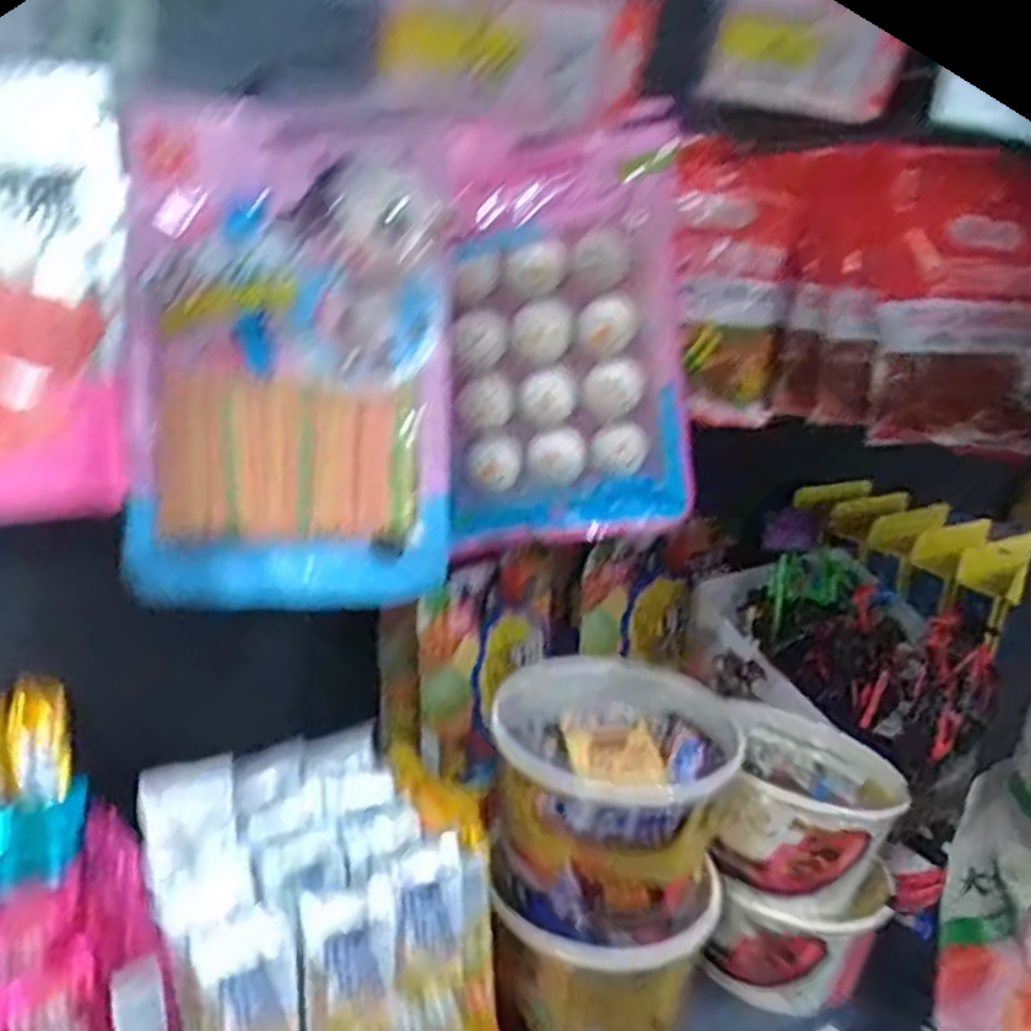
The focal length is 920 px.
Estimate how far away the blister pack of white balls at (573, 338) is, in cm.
59.4
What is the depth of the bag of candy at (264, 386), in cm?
51.4
